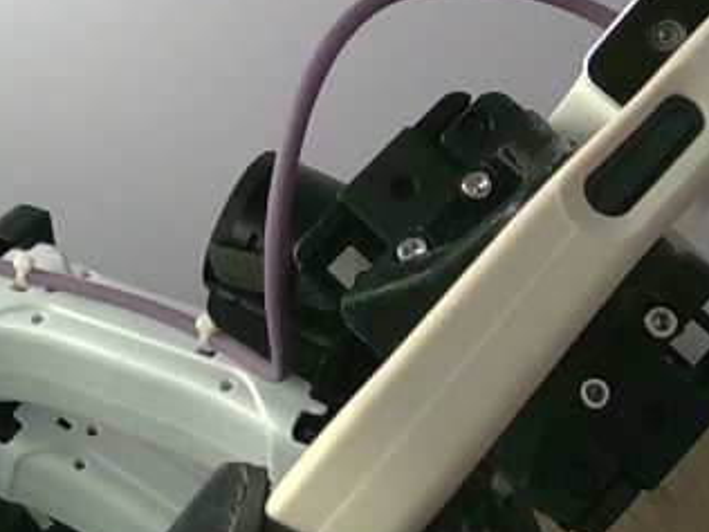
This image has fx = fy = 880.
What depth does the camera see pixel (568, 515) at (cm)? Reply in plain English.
From the lens, pixel (568, 515) is about 20.2 centimetres away.
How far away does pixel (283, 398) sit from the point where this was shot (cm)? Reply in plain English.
Along the camera's viewing axis, pixel (283, 398) is 33.7 centimetres out.
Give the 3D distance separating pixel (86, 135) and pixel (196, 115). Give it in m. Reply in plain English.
The segment joining pixel (86, 135) and pixel (196, 115) has a length of 0.090 metres.
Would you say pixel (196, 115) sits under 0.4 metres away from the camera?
No
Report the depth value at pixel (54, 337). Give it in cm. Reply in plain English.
From where the picture was taken, pixel (54, 337) is about 37.1 centimetres away.
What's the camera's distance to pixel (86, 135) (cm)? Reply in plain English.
From the lens, pixel (86, 135) is about 68.8 centimetres away.
